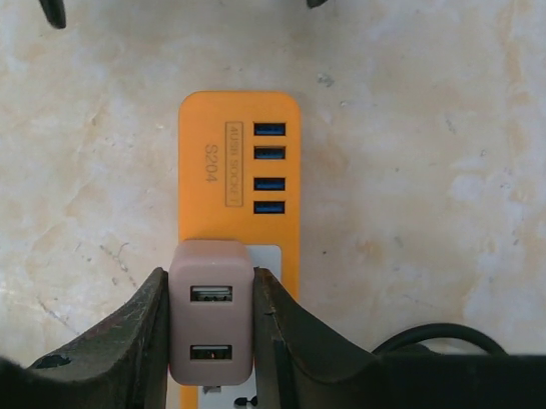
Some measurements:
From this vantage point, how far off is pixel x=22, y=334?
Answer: 193 mm
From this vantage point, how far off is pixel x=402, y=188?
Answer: 216 mm
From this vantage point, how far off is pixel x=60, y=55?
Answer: 197 mm
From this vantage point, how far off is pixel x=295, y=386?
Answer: 61 mm
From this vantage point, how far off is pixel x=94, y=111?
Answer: 199 mm
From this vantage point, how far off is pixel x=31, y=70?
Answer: 195 mm
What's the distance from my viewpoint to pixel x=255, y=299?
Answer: 117 mm
